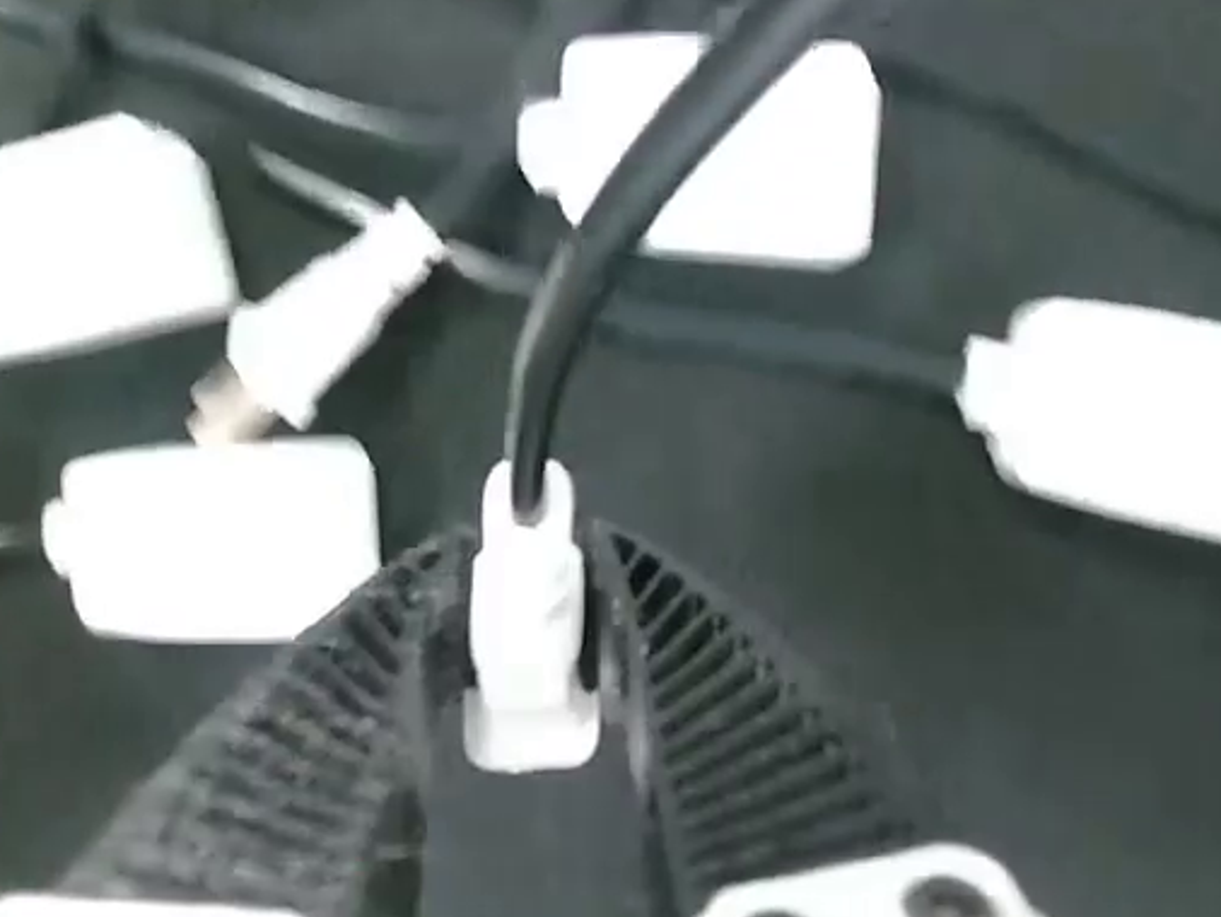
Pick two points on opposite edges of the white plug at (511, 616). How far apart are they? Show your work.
Actual size: about 1.2 cm
Endpoints: (471, 616), (585, 616)
Apparent size = 585 - 471 = 114 px
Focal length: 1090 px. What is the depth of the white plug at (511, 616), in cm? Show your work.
Depth = focal length * actual size / apparent size = 1090 * 1.2 / 114 = 11.5 cm
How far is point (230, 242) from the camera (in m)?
0.205
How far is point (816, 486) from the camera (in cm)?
20.1
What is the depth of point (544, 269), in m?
0.201
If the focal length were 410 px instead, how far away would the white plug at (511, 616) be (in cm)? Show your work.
Depth = focal length * actual size / apparent size = 410 * 1.2 / 114 = 4.3 cm
